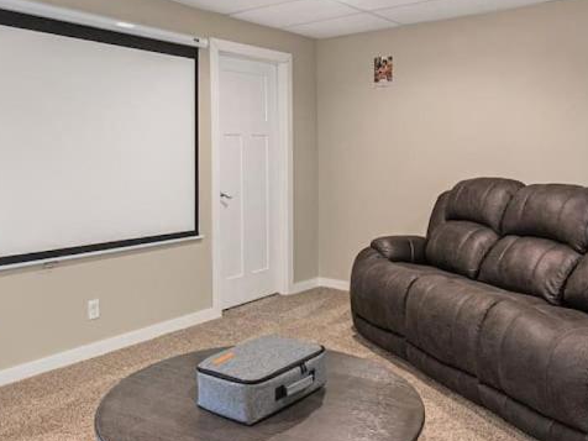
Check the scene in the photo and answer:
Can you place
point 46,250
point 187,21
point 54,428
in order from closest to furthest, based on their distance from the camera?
1. point 54,428
2. point 46,250
3. point 187,21

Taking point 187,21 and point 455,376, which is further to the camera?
point 187,21

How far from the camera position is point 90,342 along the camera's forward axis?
3.79 meters

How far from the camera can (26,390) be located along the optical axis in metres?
3.28

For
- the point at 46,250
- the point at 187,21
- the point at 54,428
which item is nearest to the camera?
the point at 54,428

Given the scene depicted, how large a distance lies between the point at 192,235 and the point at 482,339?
2.22 metres

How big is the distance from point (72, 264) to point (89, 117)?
2.96 ft

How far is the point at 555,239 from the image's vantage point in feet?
11.6

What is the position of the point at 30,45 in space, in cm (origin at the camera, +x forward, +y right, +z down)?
(328, -150, -100)

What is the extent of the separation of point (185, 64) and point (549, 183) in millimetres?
2681

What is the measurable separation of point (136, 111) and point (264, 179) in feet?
5.19

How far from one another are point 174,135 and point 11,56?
4.12 ft

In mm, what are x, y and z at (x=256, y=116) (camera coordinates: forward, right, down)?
(5072, -328, -908)

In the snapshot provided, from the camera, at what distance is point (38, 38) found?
3313 mm

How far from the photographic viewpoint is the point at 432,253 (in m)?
4.16

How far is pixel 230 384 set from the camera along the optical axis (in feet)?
5.91

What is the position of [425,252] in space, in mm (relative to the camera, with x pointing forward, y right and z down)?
(4239, 907, 200)

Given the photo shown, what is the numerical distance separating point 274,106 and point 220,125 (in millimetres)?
703

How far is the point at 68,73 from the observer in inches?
137

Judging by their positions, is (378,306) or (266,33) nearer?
(378,306)

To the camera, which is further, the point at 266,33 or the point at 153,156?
the point at 266,33

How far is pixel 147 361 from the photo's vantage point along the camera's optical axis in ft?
12.2

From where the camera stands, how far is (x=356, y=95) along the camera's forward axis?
5.32 metres
